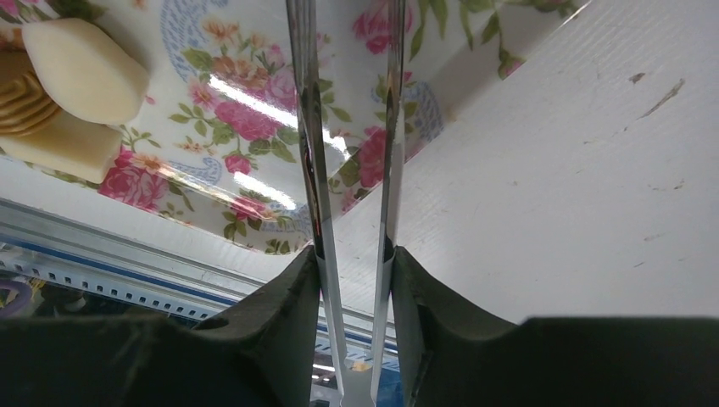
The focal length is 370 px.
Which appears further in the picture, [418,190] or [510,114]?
[418,190]

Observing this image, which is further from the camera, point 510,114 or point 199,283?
point 199,283

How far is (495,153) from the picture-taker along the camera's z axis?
0.155 meters

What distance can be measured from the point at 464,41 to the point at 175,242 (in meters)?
0.202

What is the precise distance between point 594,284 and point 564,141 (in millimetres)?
141

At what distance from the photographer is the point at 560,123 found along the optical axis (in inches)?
5.55

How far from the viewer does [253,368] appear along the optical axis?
0.056 metres

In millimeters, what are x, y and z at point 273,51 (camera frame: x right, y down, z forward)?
(-29, -52, 122)

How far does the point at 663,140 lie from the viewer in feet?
0.473

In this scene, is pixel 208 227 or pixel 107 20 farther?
pixel 208 227

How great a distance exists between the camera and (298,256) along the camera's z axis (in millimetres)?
126

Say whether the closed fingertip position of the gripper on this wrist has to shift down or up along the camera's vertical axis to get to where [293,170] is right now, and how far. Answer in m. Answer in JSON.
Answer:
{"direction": "up", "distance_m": 0.034}

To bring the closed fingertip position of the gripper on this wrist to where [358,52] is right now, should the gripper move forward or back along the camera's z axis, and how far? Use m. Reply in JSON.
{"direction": "back", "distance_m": 0.029}

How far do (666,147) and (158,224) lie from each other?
25.5cm

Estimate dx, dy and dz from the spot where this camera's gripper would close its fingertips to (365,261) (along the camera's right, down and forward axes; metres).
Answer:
(0.004, 0.017, 0.085)

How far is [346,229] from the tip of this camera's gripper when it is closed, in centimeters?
5.8

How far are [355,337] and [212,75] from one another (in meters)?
0.232

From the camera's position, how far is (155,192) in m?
0.175

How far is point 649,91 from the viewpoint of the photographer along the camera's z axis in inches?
5.06

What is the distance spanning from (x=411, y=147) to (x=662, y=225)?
150 millimetres

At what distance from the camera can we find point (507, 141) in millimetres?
150

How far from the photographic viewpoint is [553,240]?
0.203 meters

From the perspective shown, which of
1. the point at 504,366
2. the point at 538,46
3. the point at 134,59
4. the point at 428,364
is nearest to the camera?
the point at 504,366

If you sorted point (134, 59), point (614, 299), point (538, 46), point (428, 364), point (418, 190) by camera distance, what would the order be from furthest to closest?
point (614, 299), point (418, 190), point (134, 59), point (538, 46), point (428, 364)

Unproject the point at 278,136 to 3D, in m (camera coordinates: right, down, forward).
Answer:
(-0.034, -0.029, 0.151)

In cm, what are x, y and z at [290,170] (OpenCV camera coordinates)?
(-3.2, -1.7, 16.8)
